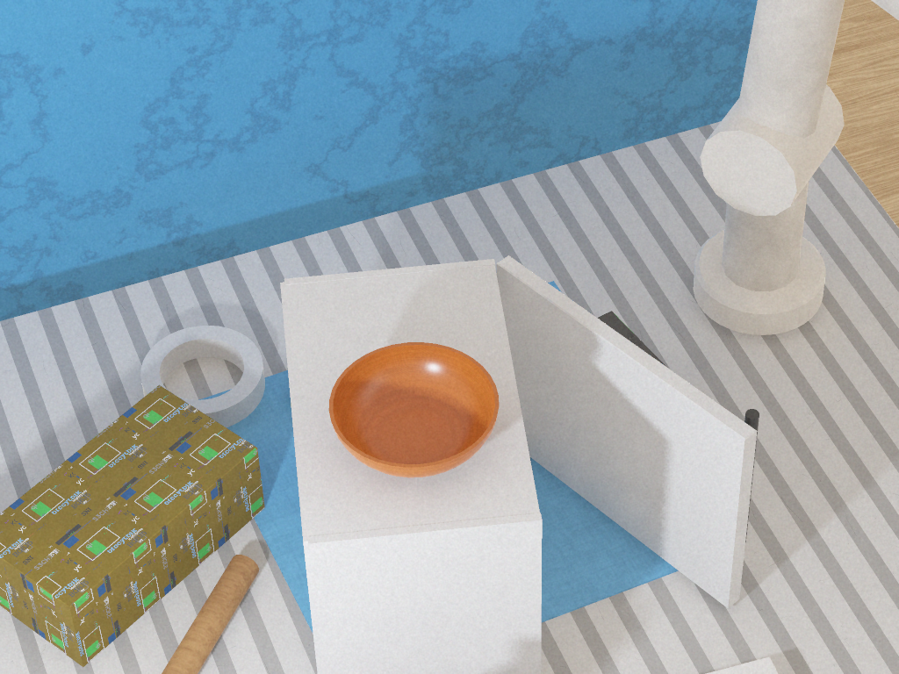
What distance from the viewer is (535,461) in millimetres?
2039

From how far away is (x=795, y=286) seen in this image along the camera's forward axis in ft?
7.008

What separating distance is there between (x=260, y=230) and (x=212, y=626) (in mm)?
568

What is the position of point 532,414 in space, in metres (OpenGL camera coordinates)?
(0.071, -0.066, -1.997)

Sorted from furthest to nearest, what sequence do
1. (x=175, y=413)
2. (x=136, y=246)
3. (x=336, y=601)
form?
(x=136, y=246) → (x=175, y=413) → (x=336, y=601)

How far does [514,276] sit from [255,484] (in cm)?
28.9

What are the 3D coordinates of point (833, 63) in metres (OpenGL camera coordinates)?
(0.589, 0.420, -3.585)

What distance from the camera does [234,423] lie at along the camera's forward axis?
2078mm

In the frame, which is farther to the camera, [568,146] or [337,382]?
[568,146]

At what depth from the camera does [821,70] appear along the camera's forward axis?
195.3 cm

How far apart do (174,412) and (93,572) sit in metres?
0.180

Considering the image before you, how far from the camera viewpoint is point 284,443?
206.1cm

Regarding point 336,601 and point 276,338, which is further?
point 276,338

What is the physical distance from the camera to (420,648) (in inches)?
71.39

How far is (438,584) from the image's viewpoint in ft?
5.771

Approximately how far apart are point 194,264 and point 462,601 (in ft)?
2.253

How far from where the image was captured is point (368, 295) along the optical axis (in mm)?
1888
